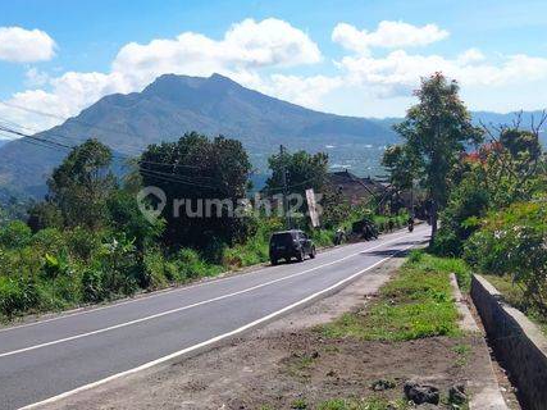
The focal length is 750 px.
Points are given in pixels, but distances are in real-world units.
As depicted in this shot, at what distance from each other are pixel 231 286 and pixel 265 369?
16.4 meters

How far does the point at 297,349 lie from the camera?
1128 centimetres

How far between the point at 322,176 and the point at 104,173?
2313cm

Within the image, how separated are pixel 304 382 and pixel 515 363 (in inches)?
108

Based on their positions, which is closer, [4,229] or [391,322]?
[391,322]

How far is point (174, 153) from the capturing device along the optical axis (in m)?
43.8

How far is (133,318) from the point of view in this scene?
1728 cm

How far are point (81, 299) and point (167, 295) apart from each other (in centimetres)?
287

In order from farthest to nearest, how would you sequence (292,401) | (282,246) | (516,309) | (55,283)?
(282,246) → (55,283) → (516,309) → (292,401)

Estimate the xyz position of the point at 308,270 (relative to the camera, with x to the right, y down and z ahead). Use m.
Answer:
(1.44, 2.77, 31.81)

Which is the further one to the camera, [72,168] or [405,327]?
[72,168]

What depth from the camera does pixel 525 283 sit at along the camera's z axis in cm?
1342

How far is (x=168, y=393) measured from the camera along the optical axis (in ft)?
28.2

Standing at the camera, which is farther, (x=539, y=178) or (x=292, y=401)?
(x=539, y=178)

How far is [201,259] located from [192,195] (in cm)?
533

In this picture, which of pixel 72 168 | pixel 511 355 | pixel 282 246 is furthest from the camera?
pixel 72 168

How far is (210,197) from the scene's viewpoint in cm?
4134

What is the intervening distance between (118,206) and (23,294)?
7672 mm

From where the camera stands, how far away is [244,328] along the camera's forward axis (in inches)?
566

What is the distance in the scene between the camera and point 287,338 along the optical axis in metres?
12.4

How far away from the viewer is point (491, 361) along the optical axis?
33.6 feet

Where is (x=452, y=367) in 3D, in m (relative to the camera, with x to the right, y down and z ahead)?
(2.22, 2.02, 9.52)

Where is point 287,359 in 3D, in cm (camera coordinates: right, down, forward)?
(19, 214, 1047)
